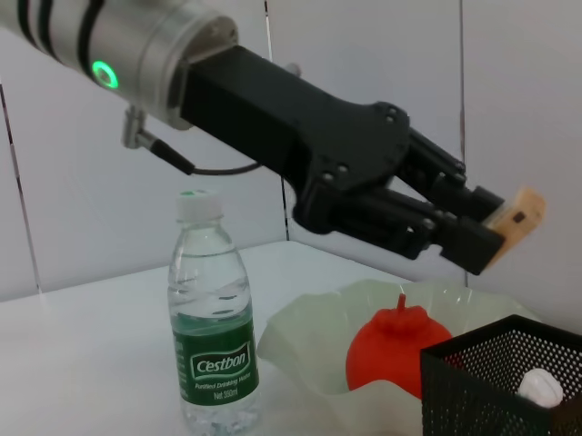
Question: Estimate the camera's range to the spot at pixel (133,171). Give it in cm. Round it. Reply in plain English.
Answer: Looks like 85 centimeters.

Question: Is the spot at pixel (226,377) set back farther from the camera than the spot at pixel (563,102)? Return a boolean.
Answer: false

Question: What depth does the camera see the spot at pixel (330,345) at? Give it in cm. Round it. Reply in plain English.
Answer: 49 centimeters or so.

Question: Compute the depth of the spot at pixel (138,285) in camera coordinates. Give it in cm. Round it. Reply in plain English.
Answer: Its depth is about 79 centimeters.

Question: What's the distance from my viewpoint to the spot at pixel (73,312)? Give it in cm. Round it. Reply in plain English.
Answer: Somewhere near 70 centimeters.

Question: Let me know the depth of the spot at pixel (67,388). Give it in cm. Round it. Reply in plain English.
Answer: Maybe 50 centimeters.

